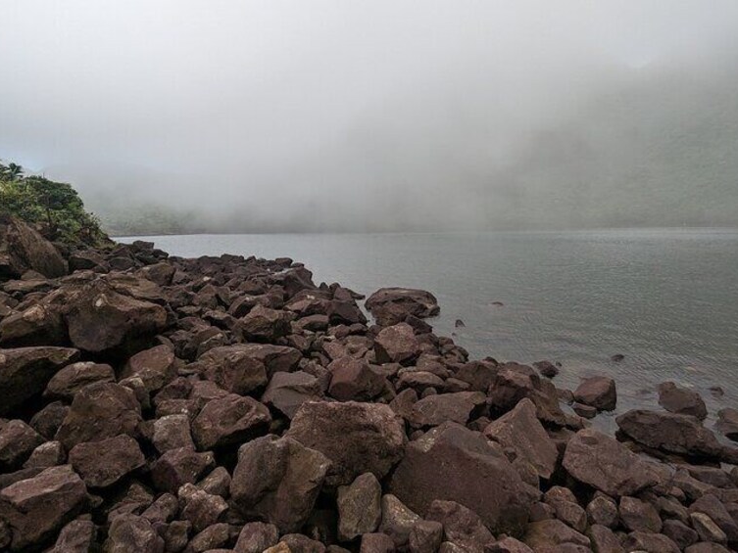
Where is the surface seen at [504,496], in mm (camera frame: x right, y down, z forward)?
(2085, 3400, 6086)

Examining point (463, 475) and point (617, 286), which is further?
point (617, 286)

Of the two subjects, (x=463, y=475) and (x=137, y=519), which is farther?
(x=463, y=475)

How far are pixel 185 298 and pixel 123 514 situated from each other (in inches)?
586

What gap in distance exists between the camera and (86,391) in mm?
6635

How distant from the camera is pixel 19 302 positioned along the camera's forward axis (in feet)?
41.2

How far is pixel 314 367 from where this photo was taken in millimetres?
11991

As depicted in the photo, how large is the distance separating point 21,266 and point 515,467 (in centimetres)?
1919

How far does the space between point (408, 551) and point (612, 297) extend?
3583cm

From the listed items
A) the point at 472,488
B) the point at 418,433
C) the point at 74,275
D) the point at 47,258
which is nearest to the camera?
the point at 472,488

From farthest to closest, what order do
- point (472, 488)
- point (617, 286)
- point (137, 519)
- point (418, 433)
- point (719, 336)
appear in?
1. point (617, 286)
2. point (719, 336)
3. point (418, 433)
4. point (472, 488)
5. point (137, 519)

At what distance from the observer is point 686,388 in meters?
15.9

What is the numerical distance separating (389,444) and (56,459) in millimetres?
4942

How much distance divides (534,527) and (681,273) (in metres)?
56.3

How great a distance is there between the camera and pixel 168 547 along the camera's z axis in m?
4.93

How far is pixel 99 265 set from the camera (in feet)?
71.4

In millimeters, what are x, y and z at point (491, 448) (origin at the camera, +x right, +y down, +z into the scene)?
(2263, 3187, 7295)

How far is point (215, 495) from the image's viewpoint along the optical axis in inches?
217

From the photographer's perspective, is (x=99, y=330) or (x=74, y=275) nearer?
(x=99, y=330)

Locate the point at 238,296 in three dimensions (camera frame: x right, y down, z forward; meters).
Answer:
(-7.38, 1.13, 22.62)

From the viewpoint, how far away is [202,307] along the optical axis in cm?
1723

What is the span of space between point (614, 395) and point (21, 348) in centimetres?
1714

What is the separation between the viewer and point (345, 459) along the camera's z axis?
6266 mm
